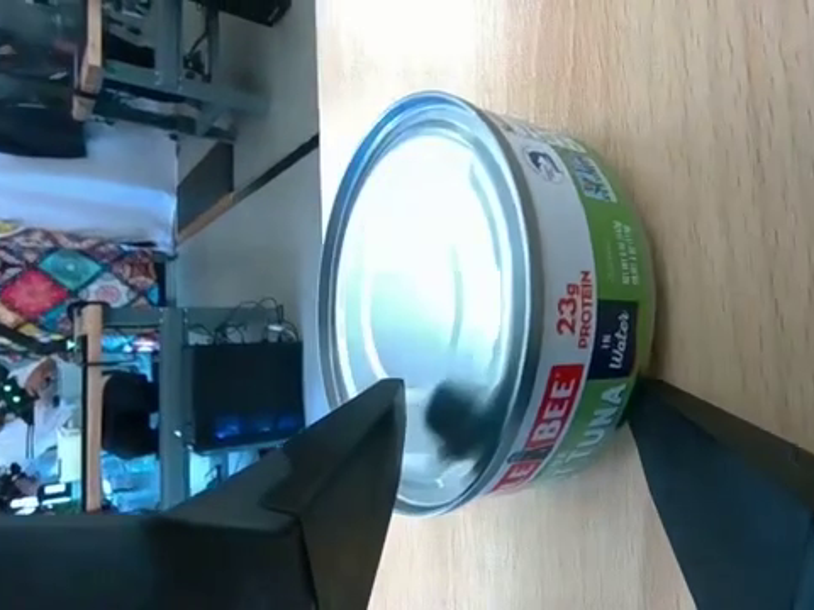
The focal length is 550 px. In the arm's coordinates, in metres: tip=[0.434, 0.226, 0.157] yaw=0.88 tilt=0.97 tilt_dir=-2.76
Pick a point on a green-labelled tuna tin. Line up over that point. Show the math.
Green-labelled tuna tin: pixel (490, 287)
Where the gripper would land: (527, 405)
Error right in the image ≈ 0.011 m, after correcting for the viewing angle (in raw pixels, the point is left of the landing spot)
Error up in the image ≈ 0.022 m
Image right, in the arm's axes = (cos(yaw), sin(yaw)) = (cos(0.88), sin(0.88)) = (0.637, 0.771)
Image up, in the arm's axes = (-sin(yaw), cos(yaw)) = (-0.771, 0.637)
Move = error right · image right + error up · image up = 0.011 · (0.637, 0.771) + 0.022 · (-0.771, 0.637) = (-0.010, 0.022) m
Goal = tip + move = (0.434, 0.226) + (-0.010, 0.022) = (0.424, 0.248) m
Distance to move = √((-0.010)² + 0.022²) = 0.024 m
Lined up before moving (within 0.02 m)? 0.024 ≥ 0.02, so no
